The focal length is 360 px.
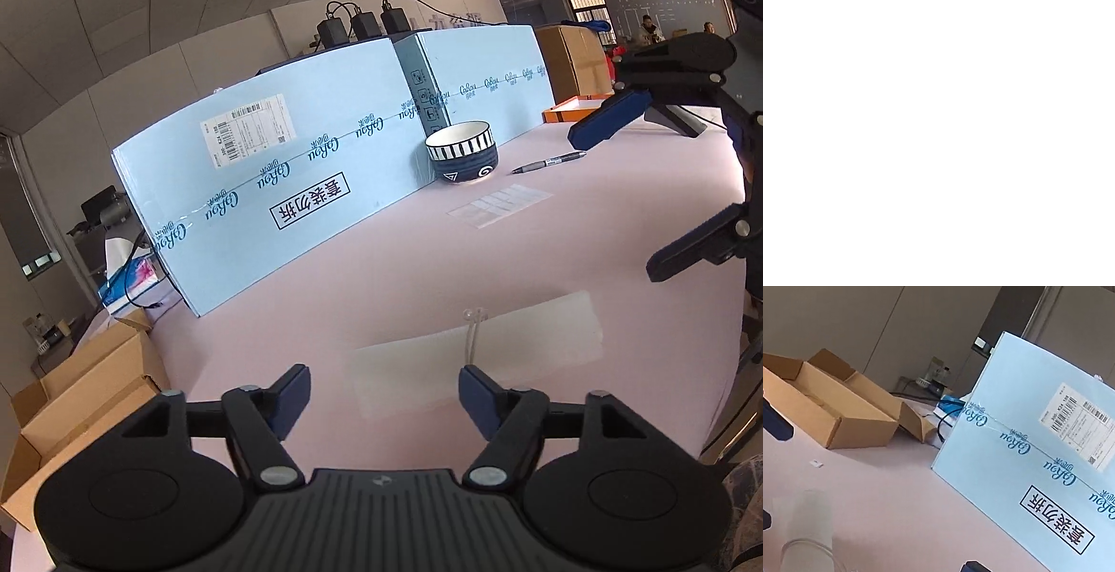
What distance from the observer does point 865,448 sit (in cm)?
58.6

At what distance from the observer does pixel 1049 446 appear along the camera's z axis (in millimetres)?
544

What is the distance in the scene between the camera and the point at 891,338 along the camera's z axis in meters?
2.465

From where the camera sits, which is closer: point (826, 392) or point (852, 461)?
point (852, 461)

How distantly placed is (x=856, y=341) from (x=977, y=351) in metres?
1.519

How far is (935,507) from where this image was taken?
51.2cm

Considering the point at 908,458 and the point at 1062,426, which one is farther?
the point at 908,458

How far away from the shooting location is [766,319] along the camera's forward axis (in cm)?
164.2

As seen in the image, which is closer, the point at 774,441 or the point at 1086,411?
the point at 774,441

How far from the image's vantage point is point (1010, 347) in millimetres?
589

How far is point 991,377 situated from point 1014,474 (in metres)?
0.163

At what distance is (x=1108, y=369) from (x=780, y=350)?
11.536ft

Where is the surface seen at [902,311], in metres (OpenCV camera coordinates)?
(-0.220, -0.810, 2.394)

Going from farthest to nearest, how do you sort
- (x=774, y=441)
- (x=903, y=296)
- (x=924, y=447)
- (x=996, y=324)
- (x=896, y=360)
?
(x=996, y=324)
(x=896, y=360)
(x=903, y=296)
(x=924, y=447)
(x=774, y=441)

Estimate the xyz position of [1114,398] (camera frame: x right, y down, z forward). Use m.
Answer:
(0.263, -0.052, 0.494)

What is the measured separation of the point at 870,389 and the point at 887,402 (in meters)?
0.068

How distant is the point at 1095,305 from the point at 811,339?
3470 mm

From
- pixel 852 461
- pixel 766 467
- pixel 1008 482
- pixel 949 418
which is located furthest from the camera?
pixel 949 418

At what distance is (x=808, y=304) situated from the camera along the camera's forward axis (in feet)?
5.916

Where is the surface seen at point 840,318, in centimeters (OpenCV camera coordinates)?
(-54.9, -66.4, 202.7)

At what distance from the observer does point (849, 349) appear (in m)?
2.209

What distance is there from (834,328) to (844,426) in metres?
1.695

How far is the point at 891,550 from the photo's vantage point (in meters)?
0.356
